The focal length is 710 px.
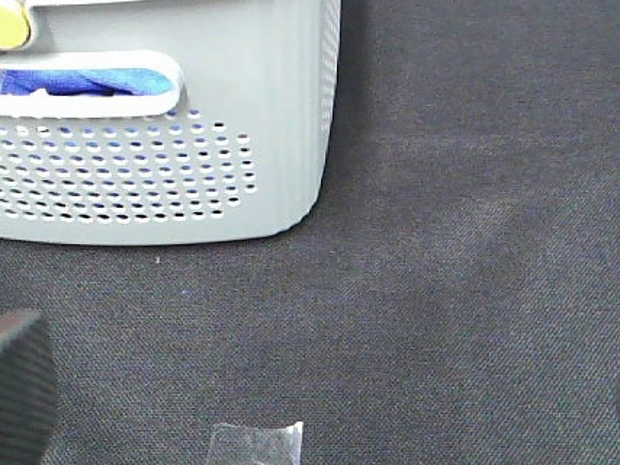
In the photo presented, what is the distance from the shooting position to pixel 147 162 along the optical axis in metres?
0.358

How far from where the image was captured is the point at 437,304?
0.402 meters

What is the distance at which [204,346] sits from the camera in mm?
393

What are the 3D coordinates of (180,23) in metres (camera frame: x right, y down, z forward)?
(-0.052, -0.083, 0.283)

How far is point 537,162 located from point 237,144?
213 millimetres

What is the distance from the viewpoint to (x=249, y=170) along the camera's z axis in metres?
0.368

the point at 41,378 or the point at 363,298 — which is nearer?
the point at 41,378

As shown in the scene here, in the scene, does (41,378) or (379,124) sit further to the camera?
(379,124)

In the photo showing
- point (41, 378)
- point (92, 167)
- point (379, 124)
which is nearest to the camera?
point (41, 378)

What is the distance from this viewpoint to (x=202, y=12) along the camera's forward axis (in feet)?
0.913

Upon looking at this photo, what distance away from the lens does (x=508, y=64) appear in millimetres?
511

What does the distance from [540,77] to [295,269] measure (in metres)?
0.234

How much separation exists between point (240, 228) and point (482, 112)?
0.192 metres

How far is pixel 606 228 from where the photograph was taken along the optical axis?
16.78 inches

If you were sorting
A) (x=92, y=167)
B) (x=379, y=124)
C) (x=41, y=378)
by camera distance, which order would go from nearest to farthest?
(x=41, y=378)
(x=92, y=167)
(x=379, y=124)

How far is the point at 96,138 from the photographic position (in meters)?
0.343

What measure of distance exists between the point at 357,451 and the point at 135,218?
0.557 feet

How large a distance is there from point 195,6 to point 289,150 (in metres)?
0.107

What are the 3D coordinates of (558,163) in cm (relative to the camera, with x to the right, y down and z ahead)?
(16.0, -4.4, 45.6)

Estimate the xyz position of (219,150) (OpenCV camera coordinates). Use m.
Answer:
(-0.044, -0.041, 0.353)

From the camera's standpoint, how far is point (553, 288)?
0.405 m

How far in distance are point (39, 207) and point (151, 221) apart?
59mm
